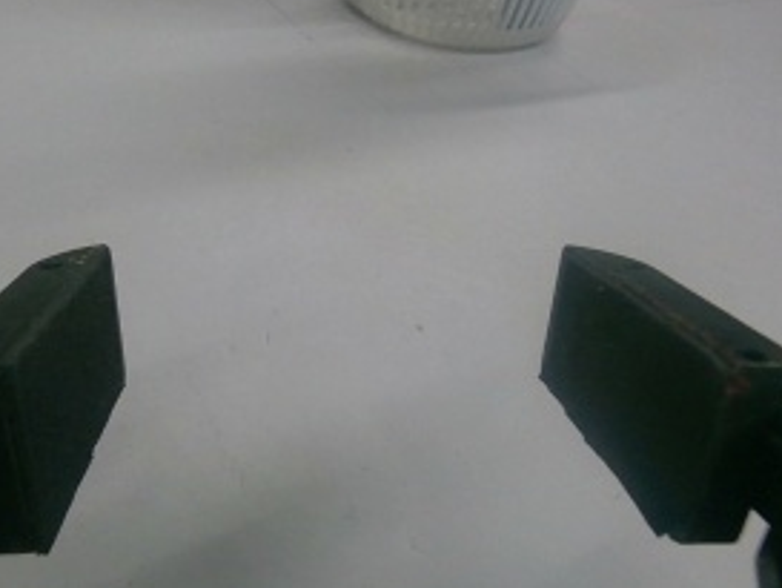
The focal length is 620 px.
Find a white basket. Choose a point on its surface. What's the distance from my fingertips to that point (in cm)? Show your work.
Where the fingertips would meet: at (331, 300), depth ≈ 10.8 cm
White basket: at (456, 15), depth ≈ 28.9 cm
Forward = object depth - fingertip depth = 28.9 - 10.8 = 18.1 cm
Right of the fingertips ≈ 6.6 cm
Down from the fingertips ≈ -14.1 cm
Straight-line distance = sqrt(forward^2 + right^2 + down^2) = sqrt(18.1^2 + 6.6^2 + (-14.1)^2) = 23.9 cm
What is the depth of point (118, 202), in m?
0.187
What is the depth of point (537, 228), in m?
0.213
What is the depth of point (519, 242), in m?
0.207
